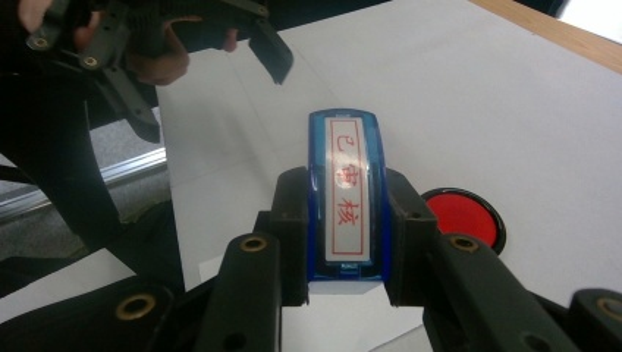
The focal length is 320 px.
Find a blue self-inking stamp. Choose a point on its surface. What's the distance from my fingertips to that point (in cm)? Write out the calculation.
Where the fingertips would meet: at (335, 194), depth ≈ 11.2 cm
Blue self-inking stamp: at (348, 201), depth ≈ 8.9 cm
Forward = object depth - fingertip depth = 8.9 - 11.2 = -2.3 cm
Right of the fingertips ≈ 0.2 cm
Down from the fingertips ≈ 0.1 cm
Distance = √(forward² + right² + down²) = √((-2.3)² + 0.2² + 0.1²) = 2.3 cm
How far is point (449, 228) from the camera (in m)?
0.239
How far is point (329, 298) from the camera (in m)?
0.224
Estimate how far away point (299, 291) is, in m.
0.080
